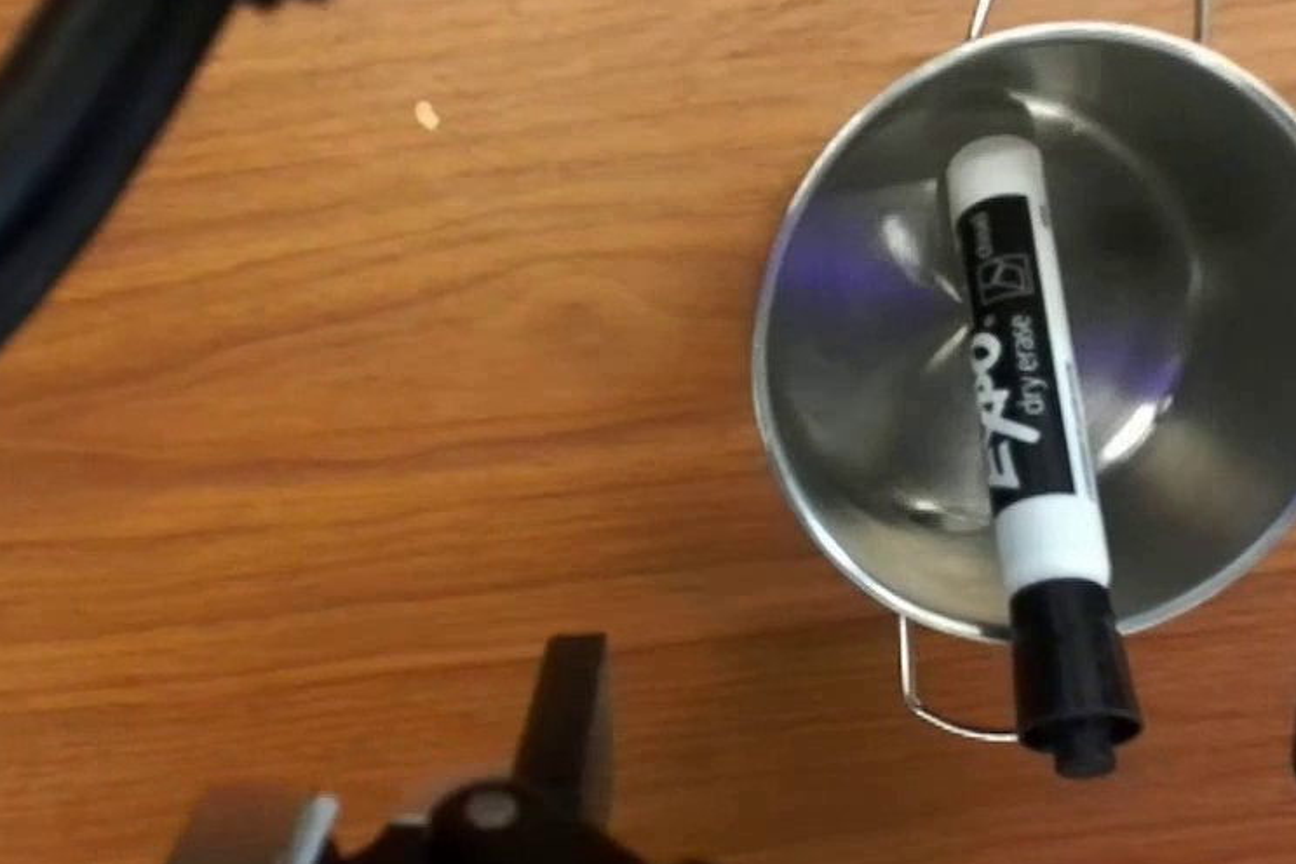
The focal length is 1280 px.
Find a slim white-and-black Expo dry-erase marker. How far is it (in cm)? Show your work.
Position in the image: (1028, 352)
Endpoints: (985, 465), (1094, 450)
Apparent span = √((1094 − 985)² + (465 − 450)²) = 110 px
Physical span ≈ 1.9 cm
Distance = focal length × physical span ÷ apparent span = 1280 × 1.9 ÷ 110 = 22.1 cm
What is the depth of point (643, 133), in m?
0.26
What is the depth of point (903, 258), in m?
0.26
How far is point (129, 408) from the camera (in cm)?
28.0
